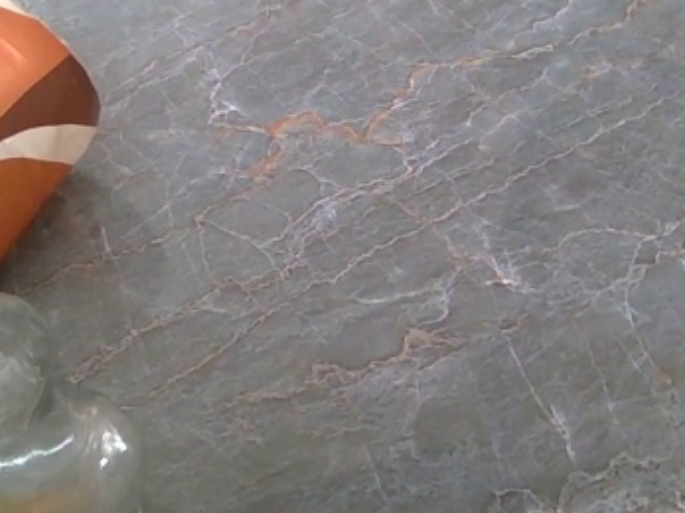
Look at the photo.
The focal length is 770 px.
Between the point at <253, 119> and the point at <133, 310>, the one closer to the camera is the point at <133, 310>.
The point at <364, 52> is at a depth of 247 mm.
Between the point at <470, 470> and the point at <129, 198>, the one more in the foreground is the point at <470, 470>.
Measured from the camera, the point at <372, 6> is 262 mm away.
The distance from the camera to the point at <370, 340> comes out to 184 mm.
